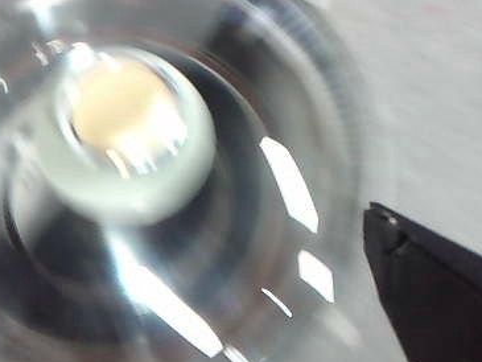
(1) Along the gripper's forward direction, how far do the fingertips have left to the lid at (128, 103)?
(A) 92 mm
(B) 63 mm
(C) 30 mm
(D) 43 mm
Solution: (A) 92 mm
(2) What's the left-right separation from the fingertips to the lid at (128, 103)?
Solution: Left by 14 mm
